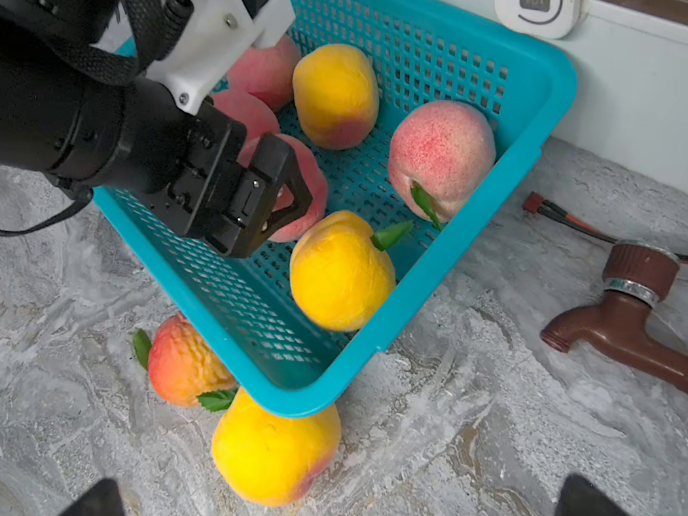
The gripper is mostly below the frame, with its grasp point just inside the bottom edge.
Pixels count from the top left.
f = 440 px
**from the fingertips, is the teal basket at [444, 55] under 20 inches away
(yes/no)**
yes

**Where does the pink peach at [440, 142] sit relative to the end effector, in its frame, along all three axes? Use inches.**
right: 2.4 inches, then up: 0.8 inches, then forward: 8.9 inches

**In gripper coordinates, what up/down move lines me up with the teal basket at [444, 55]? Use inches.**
up: 2.6 inches

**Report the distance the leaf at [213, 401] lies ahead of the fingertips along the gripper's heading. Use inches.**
about 6.3 inches

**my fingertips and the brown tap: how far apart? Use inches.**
about 10.1 inches

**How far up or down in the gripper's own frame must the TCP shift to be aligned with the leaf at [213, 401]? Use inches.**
down: 5.0 inches

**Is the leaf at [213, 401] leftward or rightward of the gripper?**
left

